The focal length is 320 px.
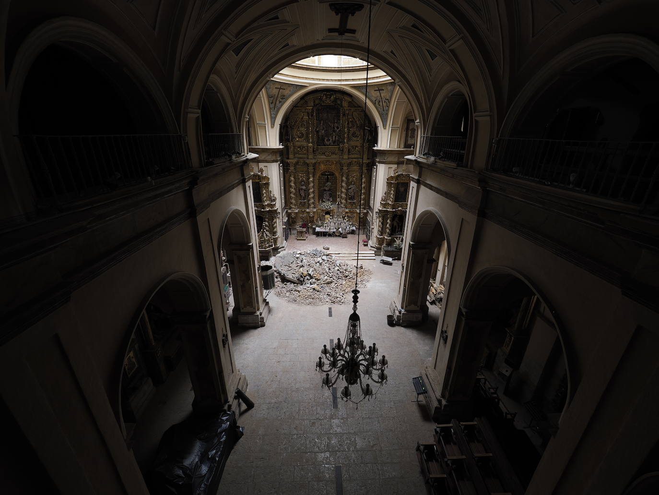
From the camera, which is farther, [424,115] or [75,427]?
[424,115]

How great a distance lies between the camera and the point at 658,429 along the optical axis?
271 cm

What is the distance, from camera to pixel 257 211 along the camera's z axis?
54.2 ft

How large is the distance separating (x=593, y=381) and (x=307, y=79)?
52.3 ft

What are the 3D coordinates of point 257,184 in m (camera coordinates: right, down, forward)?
(-3.75, -3.28, 16.41)

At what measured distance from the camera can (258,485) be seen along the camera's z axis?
602 cm

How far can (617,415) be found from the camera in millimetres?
3092

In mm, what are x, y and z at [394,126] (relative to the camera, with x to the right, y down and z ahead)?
(3127, -5859, 15328)

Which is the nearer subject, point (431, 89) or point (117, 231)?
point (117, 231)

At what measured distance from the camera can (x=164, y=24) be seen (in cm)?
470

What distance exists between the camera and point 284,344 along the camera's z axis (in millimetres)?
9875

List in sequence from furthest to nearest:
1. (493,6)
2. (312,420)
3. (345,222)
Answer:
(345,222)
(312,420)
(493,6)

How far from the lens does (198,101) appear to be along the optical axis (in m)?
5.93

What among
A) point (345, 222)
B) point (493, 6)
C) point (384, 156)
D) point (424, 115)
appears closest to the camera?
point (493, 6)

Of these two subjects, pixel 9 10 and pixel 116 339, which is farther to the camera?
pixel 116 339

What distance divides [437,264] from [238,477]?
10.6 m

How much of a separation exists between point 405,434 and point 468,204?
17.0ft

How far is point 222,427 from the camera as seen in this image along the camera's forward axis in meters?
6.52

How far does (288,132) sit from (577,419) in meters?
18.1

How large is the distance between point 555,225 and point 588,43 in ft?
7.34

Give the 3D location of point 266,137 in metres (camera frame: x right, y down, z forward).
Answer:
(-3.10, -5.44, 15.67)

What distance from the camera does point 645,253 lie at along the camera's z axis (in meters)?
2.86

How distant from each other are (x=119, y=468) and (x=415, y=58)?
987cm
